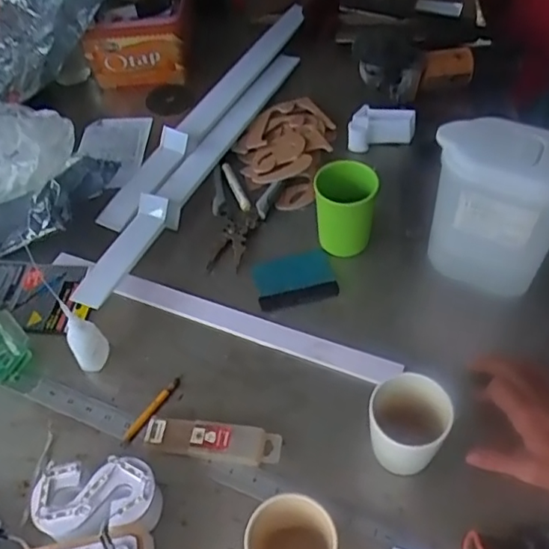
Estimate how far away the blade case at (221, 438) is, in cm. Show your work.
Edge pixels: (145, 432), (281, 449)
True span ~ 14.1 cm
Span in pixels = sqrt((281 - 145)**2 + (449 - 432)**2) = 137 px
Focal length ~ 580 px
Depth = focal length * true span / span in pixels = 580 * 14.1 / 137 = 59.7 cm
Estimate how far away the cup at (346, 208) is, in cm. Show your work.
Edge pixels: (345, 160), (345, 258)
True span ~ 12.2 cm
Span in pixels = 258 - 160 = 98 px
Depth = focal length * true span / span in pixels = 580 * 12.2 / 98 = 72.2 cm
